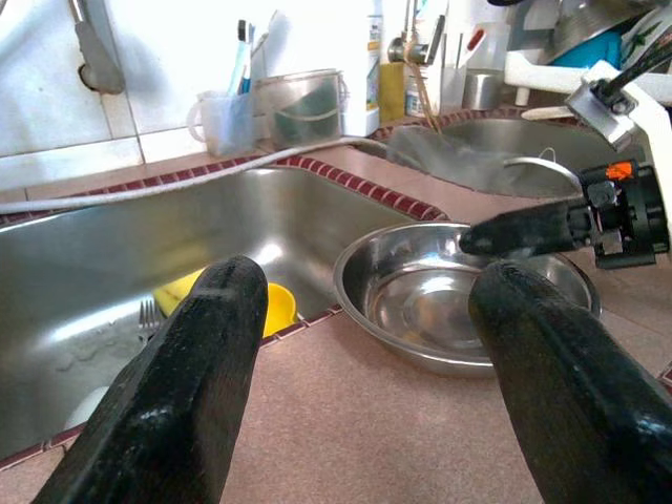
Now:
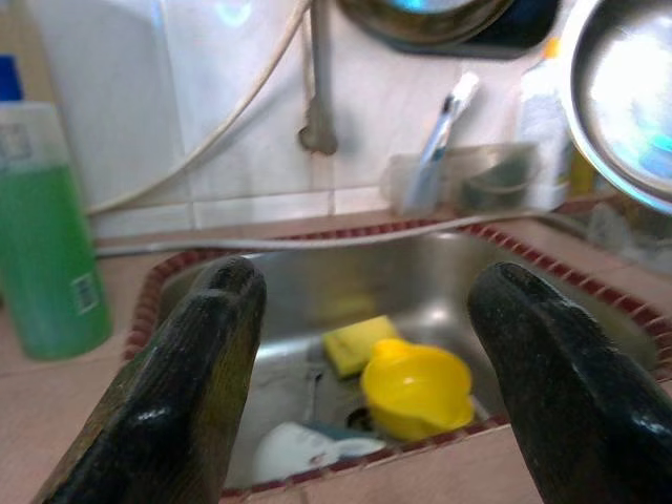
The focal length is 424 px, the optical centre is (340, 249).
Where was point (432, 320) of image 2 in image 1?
[267, 258]
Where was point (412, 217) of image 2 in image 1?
[230, 157]
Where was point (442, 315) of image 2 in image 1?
[276, 251]
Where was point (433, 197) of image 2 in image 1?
[249, 134]
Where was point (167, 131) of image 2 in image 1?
out of view
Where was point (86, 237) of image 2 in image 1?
out of view
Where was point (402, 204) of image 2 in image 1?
[218, 143]
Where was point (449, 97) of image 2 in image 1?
[242, 22]
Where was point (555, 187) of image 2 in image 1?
[367, 113]
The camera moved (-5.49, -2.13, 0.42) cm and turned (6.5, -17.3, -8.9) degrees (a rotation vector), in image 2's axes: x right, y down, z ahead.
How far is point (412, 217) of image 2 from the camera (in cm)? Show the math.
Match in image 1: (230, 157)
Lens distortion: small
With the camera's turn undone = (230, 157) rotated by (-6.5, 17.3, 8.9) degrees = (372, 203)
Parallax in x = 372 - 412 = -40 px
Pixels from centre = 372 - 340 = 32 px
Depth = (focal length · move right - pixels from centre · move ahead) / parallax = (424 · (-5.49) - 32 · 0.42) / (-40) = (-2327.76 - 13.44) / (-40) = -2341.2 / (-40) = 58.5 cm
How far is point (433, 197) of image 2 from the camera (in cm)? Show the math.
Match in image 1: (249, 134)
Lens distortion: small
With the camera's turn undone = (249, 134) rotated by (-6.5, 17.3, 8.9) degrees = (393, 183)
Parallax in x = 393 - 433 = -40 px
Pixels from centre = 393 - 340 = 53 px
Depth = (focal length · move right - pixels from centre · move ahead) / parallax = (424 · (-5.49) - 53 · 0.42) / (-40) = (-2327.76 - 22.26) / (-40) = -2350.02 / (-40) = 58.8 cm
